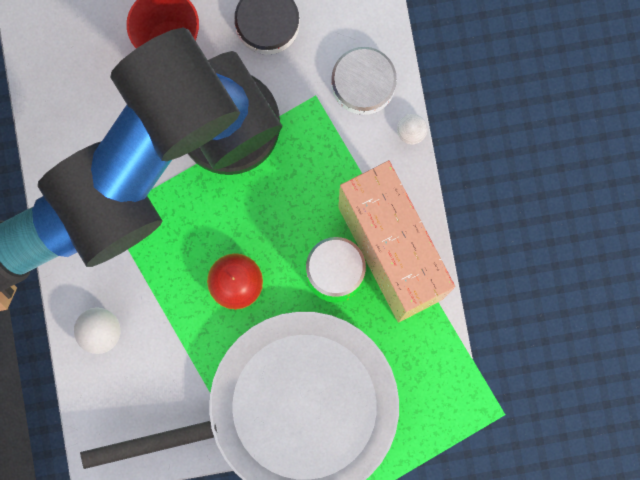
teleop here, will the ball at (97, 330) fit between the pads at 0.09 m open? Yep.
What gripper opening do I need for the can at (335, 269)? Use m. Approx. 0.07 m.
